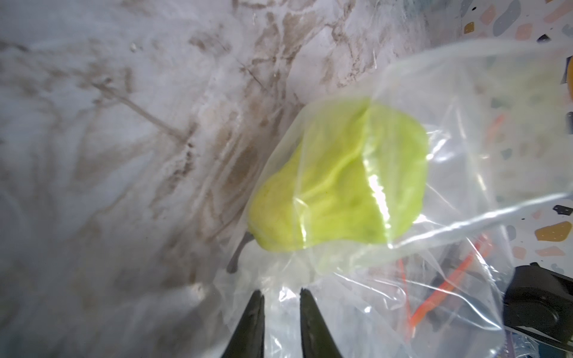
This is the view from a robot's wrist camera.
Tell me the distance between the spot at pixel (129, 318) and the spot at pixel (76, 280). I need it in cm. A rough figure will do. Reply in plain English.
The Euclidean distance from the spot at pixel (129, 318) to the spot at pixel (76, 280) measures 2 cm.
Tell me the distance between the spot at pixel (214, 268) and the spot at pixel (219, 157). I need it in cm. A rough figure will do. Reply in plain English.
The Euclidean distance from the spot at pixel (214, 268) to the spot at pixel (219, 157) measures 5 cm.
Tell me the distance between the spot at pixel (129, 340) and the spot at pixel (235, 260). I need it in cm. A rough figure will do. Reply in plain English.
The Euclidean distance from the spot at pixel (129, 340) to the spot at pixel (235, 260) measures 5 cm.
